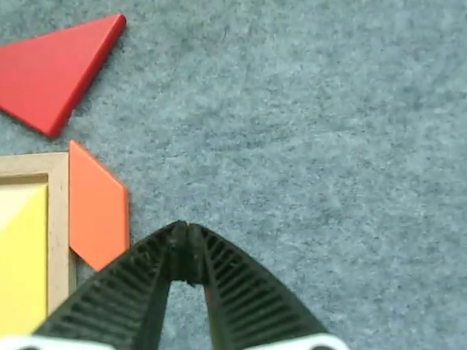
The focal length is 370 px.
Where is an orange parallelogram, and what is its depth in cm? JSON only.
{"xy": [97, 207], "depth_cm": 17.4}
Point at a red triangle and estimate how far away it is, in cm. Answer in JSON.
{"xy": [38, 75], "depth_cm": 18.0}
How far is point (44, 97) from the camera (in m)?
0.178
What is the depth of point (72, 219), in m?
0.173
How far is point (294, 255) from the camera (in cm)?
16.9
